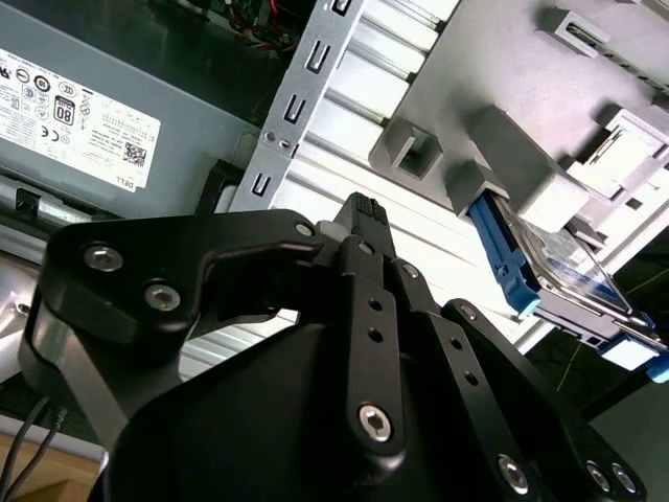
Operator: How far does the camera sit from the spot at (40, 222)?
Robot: Close to 21.0 cm.
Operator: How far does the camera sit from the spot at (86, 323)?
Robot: Close to 6.9 cm.
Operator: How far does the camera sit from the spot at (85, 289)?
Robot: Close to 6.7 cm.
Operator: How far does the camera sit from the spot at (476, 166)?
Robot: Close to 33.8 cm.
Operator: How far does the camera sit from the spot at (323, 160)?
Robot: Close to 36.2 cm.
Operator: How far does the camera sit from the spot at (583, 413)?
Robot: Close to 175.0 cm.
